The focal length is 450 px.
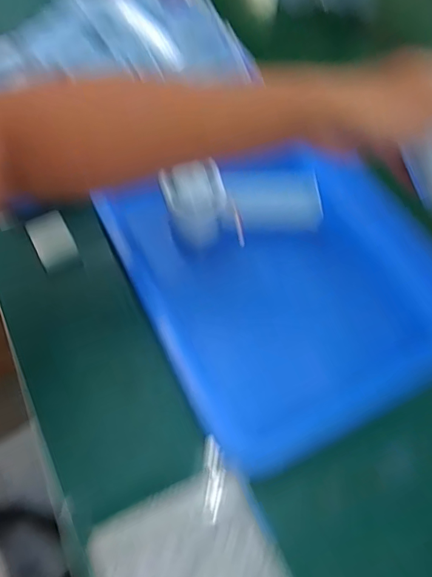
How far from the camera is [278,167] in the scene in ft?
1.429

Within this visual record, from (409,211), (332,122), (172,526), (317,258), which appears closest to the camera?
(332,122)

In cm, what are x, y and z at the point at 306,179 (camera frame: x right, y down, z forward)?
(8.8, -10.7, 43.8)

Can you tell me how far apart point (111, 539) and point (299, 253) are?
311 millimetres

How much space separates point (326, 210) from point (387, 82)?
0.165 m

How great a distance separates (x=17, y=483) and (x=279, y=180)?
42.6cm

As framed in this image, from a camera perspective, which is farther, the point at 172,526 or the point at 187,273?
the point at 187,273

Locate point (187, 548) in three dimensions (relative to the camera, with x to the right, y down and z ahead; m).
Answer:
(-0.022, 0.198, 0.340)

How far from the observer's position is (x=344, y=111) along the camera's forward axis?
29.8 centimetres

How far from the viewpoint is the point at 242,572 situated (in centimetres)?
33.0

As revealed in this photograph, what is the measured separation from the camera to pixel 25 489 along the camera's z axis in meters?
0.484

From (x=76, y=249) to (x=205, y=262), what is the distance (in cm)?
13.4

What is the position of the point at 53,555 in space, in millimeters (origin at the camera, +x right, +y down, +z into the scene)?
(-164, 268, 449)

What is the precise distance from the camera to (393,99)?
0.963 feet

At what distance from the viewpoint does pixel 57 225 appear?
0.461 meters

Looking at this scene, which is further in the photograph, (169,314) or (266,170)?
(169,314)

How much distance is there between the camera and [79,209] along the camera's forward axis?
455mm

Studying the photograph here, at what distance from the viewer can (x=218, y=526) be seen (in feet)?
1.134

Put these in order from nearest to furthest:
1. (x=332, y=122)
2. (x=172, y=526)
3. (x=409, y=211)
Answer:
1. (x=332, y=122)
2. (x=172, y=526)
3. (x=409, y=211)

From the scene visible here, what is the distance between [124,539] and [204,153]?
302 millimetres

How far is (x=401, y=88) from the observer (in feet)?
0.958

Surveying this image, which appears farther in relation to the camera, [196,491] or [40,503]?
[40,503]

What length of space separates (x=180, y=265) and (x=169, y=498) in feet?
0.741
